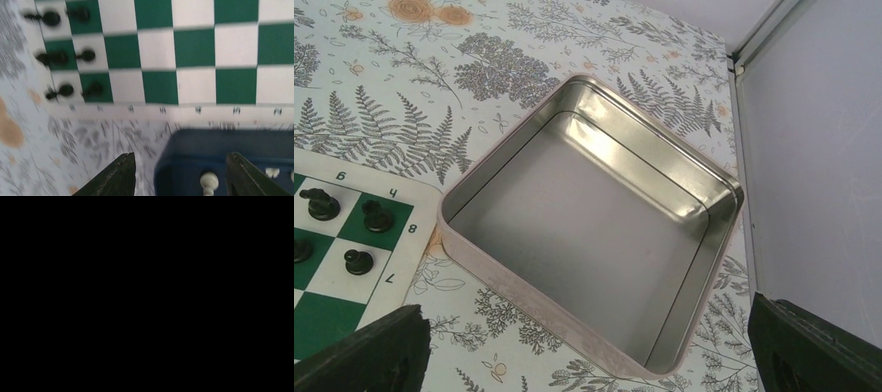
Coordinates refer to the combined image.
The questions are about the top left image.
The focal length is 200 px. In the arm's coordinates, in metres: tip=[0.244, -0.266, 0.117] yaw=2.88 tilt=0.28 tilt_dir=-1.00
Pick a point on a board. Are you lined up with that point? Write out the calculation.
Board: at (193, 46)
Where the gripper would land: (202, 99)
Gap right in the image ≈ -0.009 m
Gap up in the image ≈ 0.052 m
Image right, in the arm's axes = (cos(yaw), sin(yaw)) = (cos(2.88), sin(2.88)) = (-0.966, 0.259)
Image up, in the arm's axes = (-sin(yaw), cos(yaw)) = (-0.259, -0.966)
Move = gap right × image right + gap up × image up = -0.009 × (-0.966, 0.259) + 0.052 × (-0.259, -0.966) = (-0.005, -0.053) m
Target = tip + move = (0.244, -0.266) + (-0.005, -0.053) = (0.239, -0.319) m
Length of the move = √((-0.005)² + (-0.053)²) = 0.053 m
Lined up (within 0.02 m)? 0.053 ≥ 0.02, so no
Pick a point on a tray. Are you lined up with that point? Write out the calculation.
Tray: at (265, 142)
Where the gripper would land: (202, 99)
Gap right in the image ≈ 0.057 m
Gap up in the image ≈ -0.029 m
Image right, in the arm's axes = (cos(yaw), sin(yaw)) = (cos(2.88), sin(2.88)) = (-0.966, 0.259)
Image up, in the arm's axes = (-sin(yaw), cos(yaw)) = (-0.259, -0.966)
Move = gap right × image right + gap up × image up = 0.057 × (-0.966, 0.259) + (-0.029) × (-0.259, -0.966) = (-0.048, 0.043) m
Target = tip + move = (0.244, -0.266) + (-0.048, 0.043) = (0.196, -0.223) m
Length of the move = √((-0.048)² + 0.043²) = 0.064 m
Lined up (within 0.02 m)? 0.064 ≥ 0.02, so no
